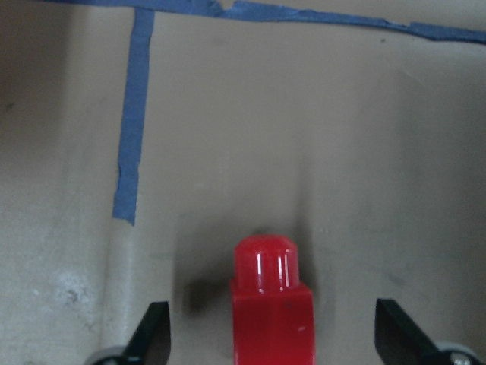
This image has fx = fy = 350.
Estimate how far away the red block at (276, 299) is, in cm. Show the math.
Physical size ≈ 3.1 cm
Endpoints: (232, 302), (311, 298)
Size in pixels = √((311 - 232)² + (302 - 298)²) = 79 px
Distance from the camera = focal length × physical size / size in pixels = 350 × 3.1 / 79 = 13.7 cm
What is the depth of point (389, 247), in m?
0.174
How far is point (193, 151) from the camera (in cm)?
16.8
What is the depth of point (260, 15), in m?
0.174
